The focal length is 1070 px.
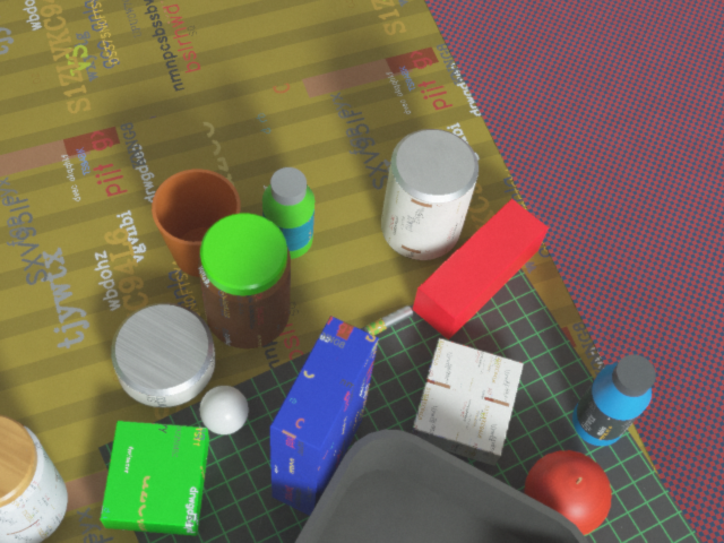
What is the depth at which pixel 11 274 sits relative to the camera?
0.94 m

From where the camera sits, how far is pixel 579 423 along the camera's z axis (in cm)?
90.0

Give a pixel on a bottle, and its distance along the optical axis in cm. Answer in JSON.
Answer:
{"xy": [614, 401], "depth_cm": 83.6}

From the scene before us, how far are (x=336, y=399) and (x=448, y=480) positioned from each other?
15.8 centimetres

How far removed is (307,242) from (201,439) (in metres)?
0.21

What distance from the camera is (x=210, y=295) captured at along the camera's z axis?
85.3cm

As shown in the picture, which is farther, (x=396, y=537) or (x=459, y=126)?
(x=459, y=126)

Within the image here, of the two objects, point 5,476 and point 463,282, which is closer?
point 5,476

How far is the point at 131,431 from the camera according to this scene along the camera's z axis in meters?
0.85

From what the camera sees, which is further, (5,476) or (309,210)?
(309,210)

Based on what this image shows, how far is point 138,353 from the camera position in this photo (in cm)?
88.1

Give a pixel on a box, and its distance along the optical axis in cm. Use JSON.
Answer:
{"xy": [155, 477], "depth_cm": 83.8}

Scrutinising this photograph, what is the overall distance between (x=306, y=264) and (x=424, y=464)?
0.756 feet

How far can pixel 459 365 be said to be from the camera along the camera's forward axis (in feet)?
2.96

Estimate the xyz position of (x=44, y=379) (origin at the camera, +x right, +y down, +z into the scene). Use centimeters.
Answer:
(-27.0, 9.2, 90.2)

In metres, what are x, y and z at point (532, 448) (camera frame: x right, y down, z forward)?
(0.143, 0.149, 0.903)

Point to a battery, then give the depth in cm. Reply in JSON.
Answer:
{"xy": [389, 320], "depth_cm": 93.8}

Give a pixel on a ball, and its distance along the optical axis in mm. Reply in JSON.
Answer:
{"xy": [224, 410], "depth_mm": 859}

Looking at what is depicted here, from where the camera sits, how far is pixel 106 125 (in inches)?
40.35

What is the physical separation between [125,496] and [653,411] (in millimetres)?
1298

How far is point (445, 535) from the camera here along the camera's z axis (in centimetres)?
86.1
